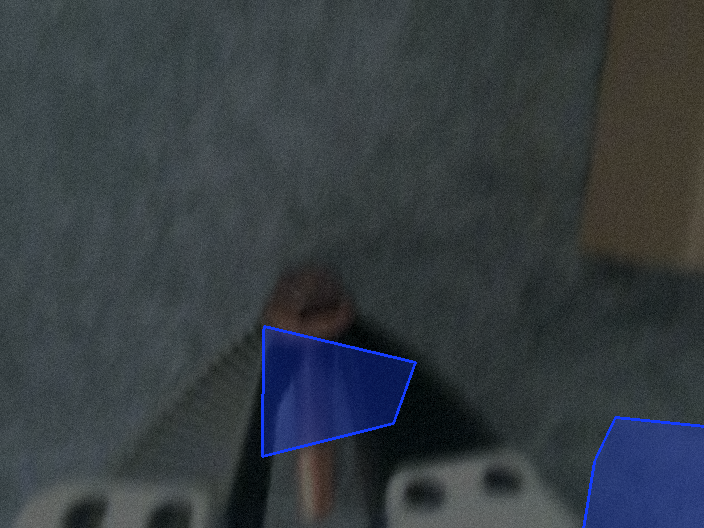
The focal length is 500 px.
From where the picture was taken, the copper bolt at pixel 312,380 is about 5 inches away.
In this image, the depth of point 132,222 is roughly 5 inches.
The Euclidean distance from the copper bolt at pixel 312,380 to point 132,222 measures 2 inches.
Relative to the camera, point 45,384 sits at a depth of 5 inches.
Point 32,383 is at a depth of 5 inches.
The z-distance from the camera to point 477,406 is 5 inches.
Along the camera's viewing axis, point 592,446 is 5 inches out.
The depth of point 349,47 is 5 inches.
